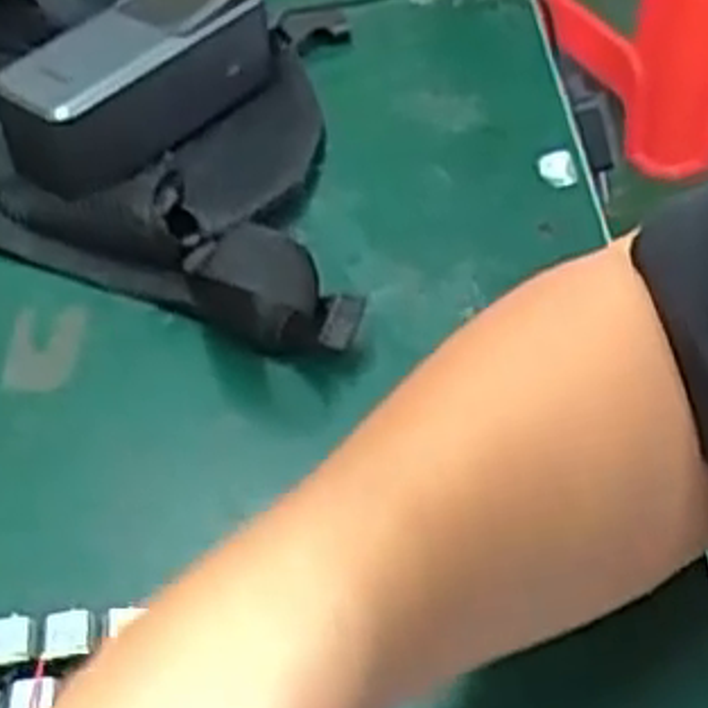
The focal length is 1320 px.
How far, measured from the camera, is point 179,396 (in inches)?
20.43

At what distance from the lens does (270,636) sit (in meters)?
0.233

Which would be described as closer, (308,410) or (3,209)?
(308,410)

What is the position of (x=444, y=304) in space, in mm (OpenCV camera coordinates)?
(37, -20, 556)

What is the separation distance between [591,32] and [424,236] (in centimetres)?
129.4

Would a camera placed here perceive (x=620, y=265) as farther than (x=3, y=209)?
No

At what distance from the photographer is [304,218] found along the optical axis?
0.587 metres

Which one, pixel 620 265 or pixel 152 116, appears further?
pixel 152 116

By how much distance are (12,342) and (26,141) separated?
0.102 metres

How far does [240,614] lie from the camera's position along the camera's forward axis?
24.1 centimetres

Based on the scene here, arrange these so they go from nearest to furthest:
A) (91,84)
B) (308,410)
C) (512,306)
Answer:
(512,306)
(308,410)
(91,84)

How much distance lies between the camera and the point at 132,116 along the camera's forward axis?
596 mm

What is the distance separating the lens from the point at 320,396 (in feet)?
1.683

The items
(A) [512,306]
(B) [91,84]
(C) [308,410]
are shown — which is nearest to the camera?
(A) [512,306]

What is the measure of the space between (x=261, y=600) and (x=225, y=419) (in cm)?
26.8

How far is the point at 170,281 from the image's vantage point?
0.553 meters

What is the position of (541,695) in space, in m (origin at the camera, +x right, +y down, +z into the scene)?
(0.059, 0.106, 0.408)

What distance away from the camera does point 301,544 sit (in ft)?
0.863

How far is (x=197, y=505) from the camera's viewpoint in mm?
484

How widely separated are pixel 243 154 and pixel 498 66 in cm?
14.6

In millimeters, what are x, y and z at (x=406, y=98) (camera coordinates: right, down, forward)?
(25, -123, 658)

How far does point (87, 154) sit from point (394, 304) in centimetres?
16.0

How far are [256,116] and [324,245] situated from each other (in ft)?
0.323
